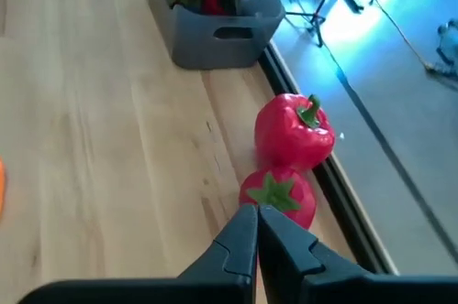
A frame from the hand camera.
**What advance is still needed to bring the fingertips level with the red bell pepper at x=294, y=132? Use cm.**
Looking down the gripper's axis, the fingertips are behind the red bell pepper at x=294, y=132 by 16.8cm.

**Is the red bell pepper at x=294, y=132 on the gripper's line, within 2cm? Reply YES or NO.**
NO

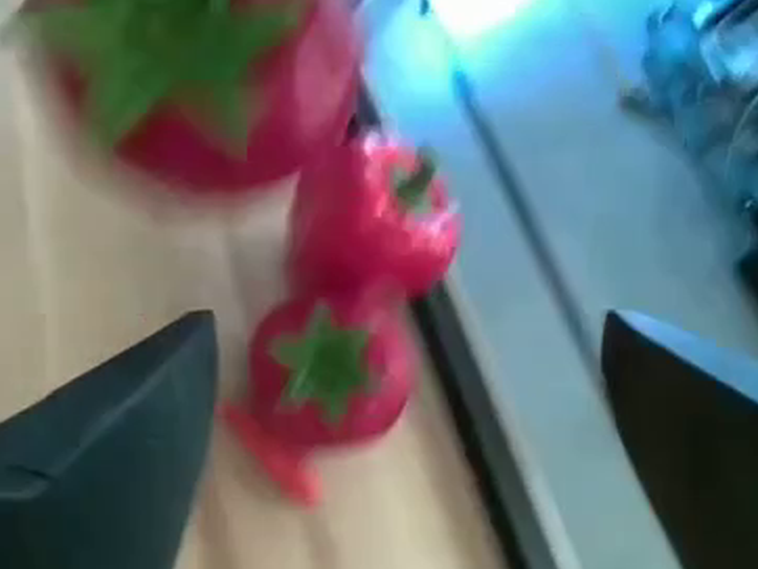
**What advance is still needed to bring the fingertips level with the red bell pepper at x=373, y=208? Use cm.**
Looking down the gripper's axis, the fingertips are behind the red bell pepper at x=373, y=208 by 18.3cm.

